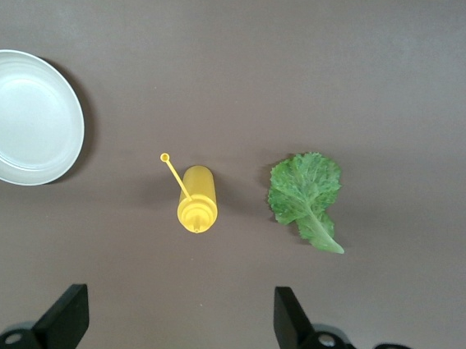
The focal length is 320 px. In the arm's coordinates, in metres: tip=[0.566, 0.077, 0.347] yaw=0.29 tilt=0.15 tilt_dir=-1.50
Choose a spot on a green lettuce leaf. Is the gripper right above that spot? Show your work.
Green lettuce leaf: pixel (306, 185)
Going straight down, the gripper lands at: (203, 157)
Gap right in the image ≈ 0.158 m
Gap up in the image ≈ -0.040 m
Image right, in the arm's axes = (cos(yaw), sin(yaw)) = (cos(0.29), sin(0.29)) = (0.958, 0.286)
Image up, in the arm's axes = (-sin(yaw), cos(yaw)) = (-0.286, 0.958)
Move = gap right × image right + gap up × image up = 0.158 × (0.958, 0.286) + (-0.040) × (-0.286, 0.958) = (0.163, 0.007) m
Target = tip + move = (0.566, 0.077) + (0.163, 0.007) = (0.729, 0.084) m
Distance to move = √(0.163² + 0.007²) = 0.163 m
Lined up (within 0.02 m)? 0.163 ≥ 0.02, so no
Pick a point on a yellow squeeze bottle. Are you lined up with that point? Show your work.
Yellow squeeze bottle: pixel (198, 207)
Going straight down, the gripper lands at: (203, 157)
Gap right in the image ≈ -0.001 m
Gap up in the image ≈ -0.028 m
Image right, in the arm's axes = (cos(yaw), sin(yaw)) = (cos(0.29), sin(0.29)) = (0.958, 0.286)
Image up, in the arm's axes = (-sin(yaw), cos(yaw)) = (-0.286, 0.958)
Move = gap right × image right + gap up × image up = -0.001 × (0.958, 0.286) + (-0.028) × (-0.286, 0.958) = (0.007, -0.027) m
Target = tip + move = (0.566, 0.077) + (0.007, -0.027) = (0.573, 0.050) m
Distance to move = √(0.007² + (-0.027)²) = 0.028 m
Lined up (within 0.02 m)? 0.028 ≥ 0.02, so no
